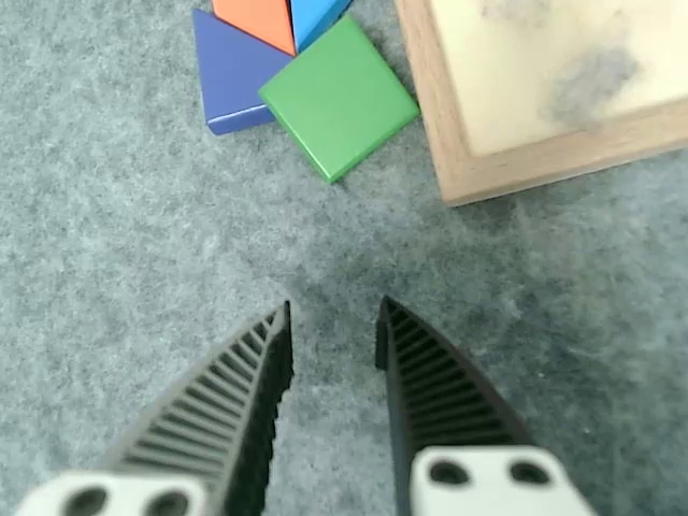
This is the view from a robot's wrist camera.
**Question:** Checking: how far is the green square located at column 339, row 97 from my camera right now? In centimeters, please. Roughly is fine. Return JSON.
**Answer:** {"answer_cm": 14}

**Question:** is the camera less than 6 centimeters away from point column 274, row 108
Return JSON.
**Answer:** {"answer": false}

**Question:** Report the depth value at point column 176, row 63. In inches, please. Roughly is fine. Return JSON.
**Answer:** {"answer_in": 7}

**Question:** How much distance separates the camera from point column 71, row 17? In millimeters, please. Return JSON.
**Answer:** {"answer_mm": 189}

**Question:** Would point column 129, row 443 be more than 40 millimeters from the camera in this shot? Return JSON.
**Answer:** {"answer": true}

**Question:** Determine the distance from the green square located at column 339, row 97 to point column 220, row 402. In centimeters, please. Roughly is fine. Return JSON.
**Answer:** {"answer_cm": 9}

